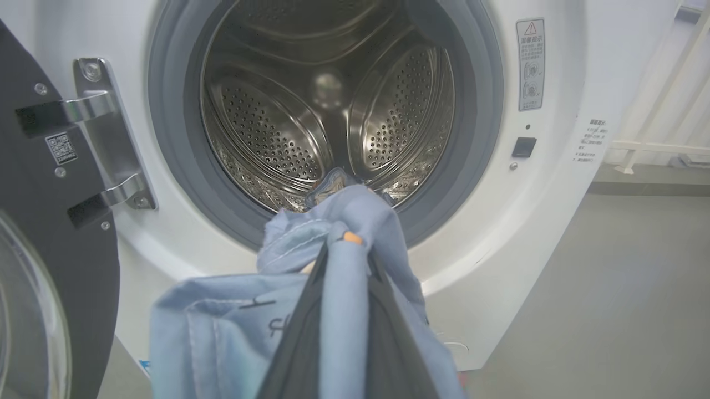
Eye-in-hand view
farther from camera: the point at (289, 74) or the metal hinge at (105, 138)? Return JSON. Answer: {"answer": "point at (289, 74)"}
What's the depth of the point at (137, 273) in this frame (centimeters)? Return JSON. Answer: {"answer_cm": 28.4}
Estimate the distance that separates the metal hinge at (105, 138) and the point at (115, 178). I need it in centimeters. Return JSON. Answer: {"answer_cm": 3.5}
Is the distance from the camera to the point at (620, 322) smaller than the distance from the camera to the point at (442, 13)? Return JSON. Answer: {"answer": false}
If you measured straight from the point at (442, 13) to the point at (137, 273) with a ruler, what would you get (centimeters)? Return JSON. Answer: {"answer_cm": 39.2}
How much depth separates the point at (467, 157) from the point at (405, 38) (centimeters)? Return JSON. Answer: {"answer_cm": 21.4}
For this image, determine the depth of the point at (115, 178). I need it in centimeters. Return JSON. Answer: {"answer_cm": 23.7}
